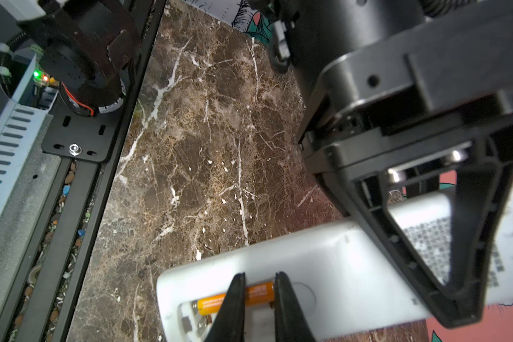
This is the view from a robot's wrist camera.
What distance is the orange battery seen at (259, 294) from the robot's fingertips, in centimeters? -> Approx. 0.7 cm.
